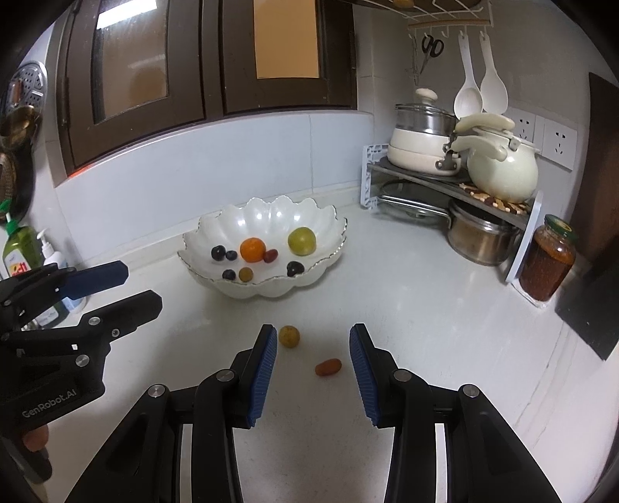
If the photo is trimmed a little at a time from the bottom, which of the green fruit at [301, 240] or the cream kettle gets cut off first?
Options: the cream kettle | the green fruit
=> the green fruit
From the camera's view, is the claim 'the cream kettle is not left of the green fruit at [301, 240]' mistaken?
Options: yes | no
=> no
Would moving the cream kettle a bit to the left, as the camera sees it, bring it sideways closer to the green fruit at [301, 240]?
Options: no | yes
=> yes
Would the cream kettle have a bigger row number than the green fruit at [301, 240] in an image array where row 0 is the top?
Options: yes | no
=> no
